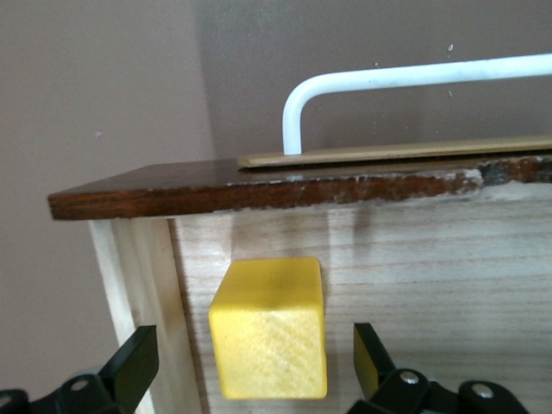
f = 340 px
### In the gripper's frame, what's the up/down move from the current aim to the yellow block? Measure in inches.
up by 0.8

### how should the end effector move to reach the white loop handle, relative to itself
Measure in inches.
right by 4.7, then up by 4.8, then back by 0.4

